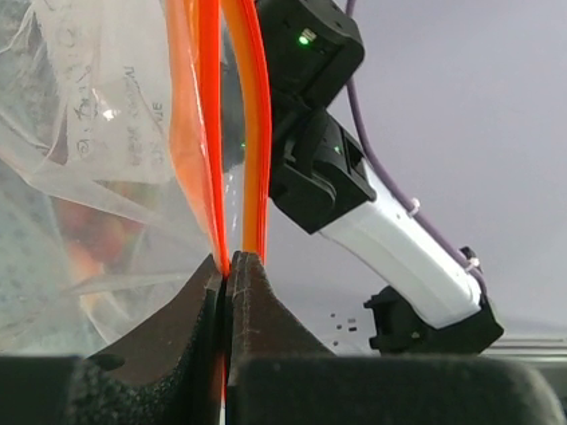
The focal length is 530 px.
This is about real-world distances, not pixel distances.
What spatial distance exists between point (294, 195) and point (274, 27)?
112 mm

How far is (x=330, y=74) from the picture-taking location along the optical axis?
0.33 m

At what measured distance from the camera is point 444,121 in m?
0.77

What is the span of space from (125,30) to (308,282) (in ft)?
2.47

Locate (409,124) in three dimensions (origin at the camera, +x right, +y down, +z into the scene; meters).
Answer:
(0.182, -0.129, 0.770)

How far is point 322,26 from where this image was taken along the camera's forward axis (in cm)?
30.5

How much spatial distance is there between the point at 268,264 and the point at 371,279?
0.598ft

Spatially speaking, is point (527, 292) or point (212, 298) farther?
point (527, 292)

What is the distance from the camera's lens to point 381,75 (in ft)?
2.40

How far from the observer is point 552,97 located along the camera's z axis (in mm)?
753

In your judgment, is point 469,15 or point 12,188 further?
point 469,15

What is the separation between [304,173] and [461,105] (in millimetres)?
484

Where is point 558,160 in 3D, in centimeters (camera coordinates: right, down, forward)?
(41.2, -7.9, 80.5)

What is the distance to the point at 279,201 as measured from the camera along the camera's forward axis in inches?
14.36

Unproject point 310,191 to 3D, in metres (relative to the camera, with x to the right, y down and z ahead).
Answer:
(0.018, -0.015, 0.358)

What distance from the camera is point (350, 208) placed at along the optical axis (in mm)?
386

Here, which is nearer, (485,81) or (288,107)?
(288,107)

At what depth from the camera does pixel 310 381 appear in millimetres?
33

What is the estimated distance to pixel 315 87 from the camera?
0.34m

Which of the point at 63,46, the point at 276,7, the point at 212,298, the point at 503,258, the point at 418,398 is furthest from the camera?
the point at 503,258

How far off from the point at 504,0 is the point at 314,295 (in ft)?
1.80

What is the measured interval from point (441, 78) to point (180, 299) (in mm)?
705

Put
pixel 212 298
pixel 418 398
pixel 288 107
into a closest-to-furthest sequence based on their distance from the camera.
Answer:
pixel 418 398 < pixel 212 298 < pixel 288 107
